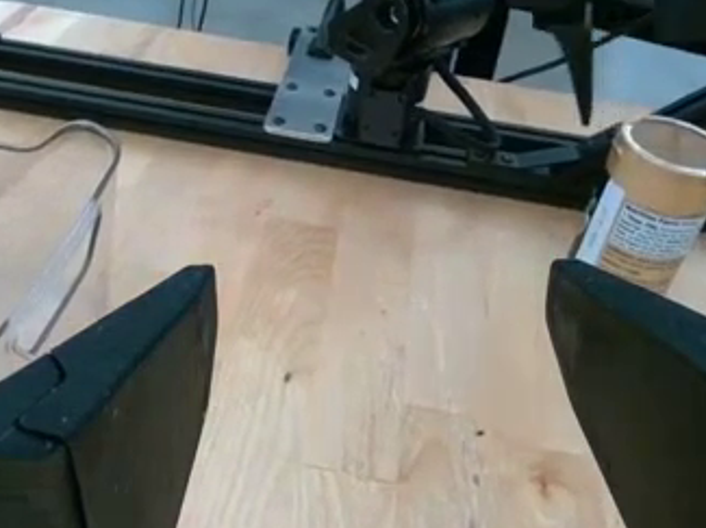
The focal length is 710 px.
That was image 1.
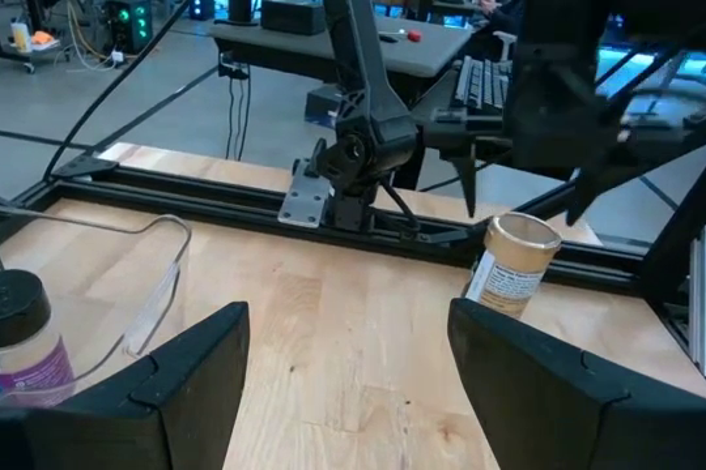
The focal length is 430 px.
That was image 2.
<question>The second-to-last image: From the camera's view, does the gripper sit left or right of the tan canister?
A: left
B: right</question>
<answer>A</answer>
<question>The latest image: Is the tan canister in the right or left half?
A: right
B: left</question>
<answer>A</answer>
